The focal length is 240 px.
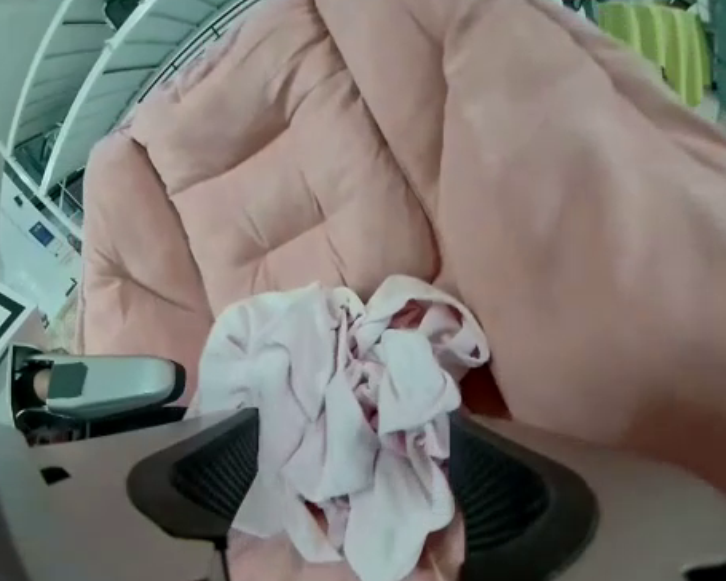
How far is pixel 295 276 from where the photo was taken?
0.309 m

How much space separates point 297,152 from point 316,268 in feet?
0.490

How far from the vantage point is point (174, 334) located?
28.9 centimetres

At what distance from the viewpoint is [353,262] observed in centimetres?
27.5

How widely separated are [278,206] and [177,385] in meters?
0.256

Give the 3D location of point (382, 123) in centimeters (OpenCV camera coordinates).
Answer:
(2.1, -17.5, 22.5)

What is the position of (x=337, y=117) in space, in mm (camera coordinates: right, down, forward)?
(-28, -200, 244)

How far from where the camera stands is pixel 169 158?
279 mm

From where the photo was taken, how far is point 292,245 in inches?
12.52

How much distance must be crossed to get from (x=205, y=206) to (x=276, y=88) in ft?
0.629

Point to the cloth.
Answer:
(348,395)

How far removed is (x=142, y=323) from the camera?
264 mm

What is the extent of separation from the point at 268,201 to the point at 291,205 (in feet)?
0.110

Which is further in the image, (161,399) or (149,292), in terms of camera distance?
(149,292)

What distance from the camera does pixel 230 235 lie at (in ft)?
1.019

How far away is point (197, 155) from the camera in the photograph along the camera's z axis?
10.98 inches

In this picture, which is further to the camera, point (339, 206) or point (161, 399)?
point (339, 206)

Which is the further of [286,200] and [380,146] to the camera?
[286,200]
